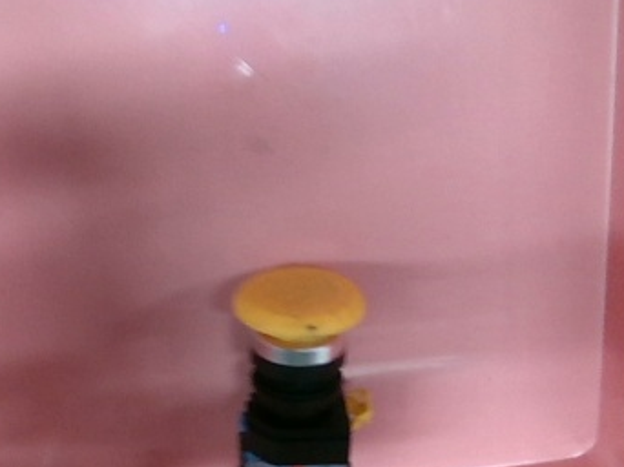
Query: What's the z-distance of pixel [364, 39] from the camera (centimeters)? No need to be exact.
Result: 21 centimetres
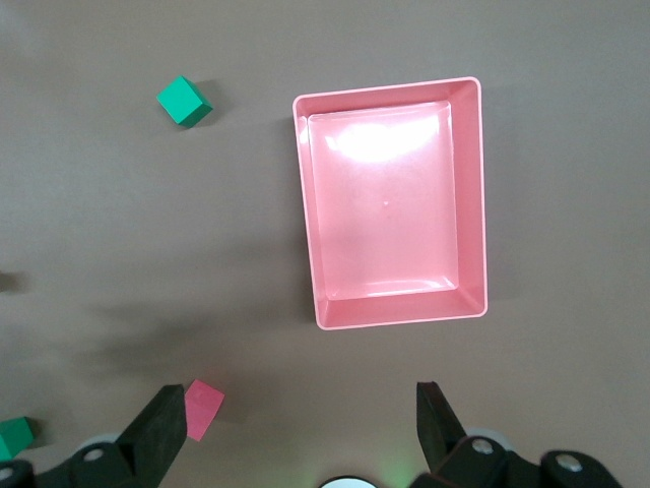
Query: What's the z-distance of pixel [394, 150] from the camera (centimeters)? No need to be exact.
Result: 61 centimetres
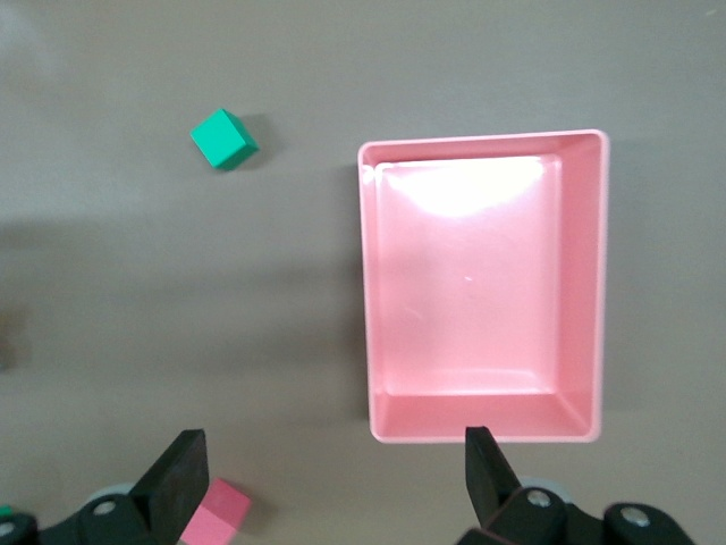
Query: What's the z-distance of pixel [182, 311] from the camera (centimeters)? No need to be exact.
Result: 59 centimetres
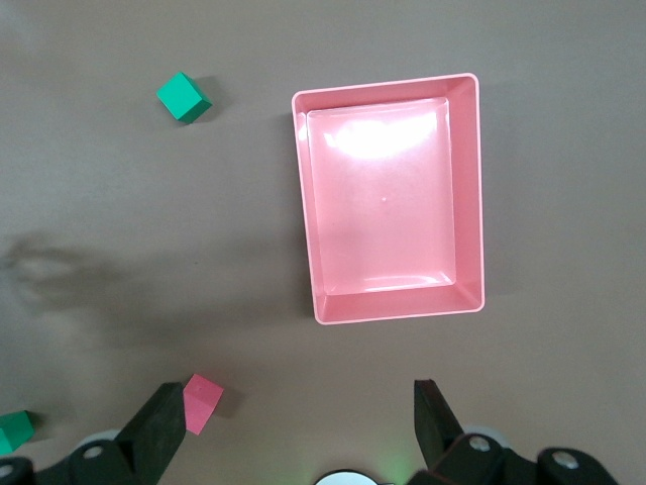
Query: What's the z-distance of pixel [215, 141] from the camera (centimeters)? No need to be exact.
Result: 62 centimetres
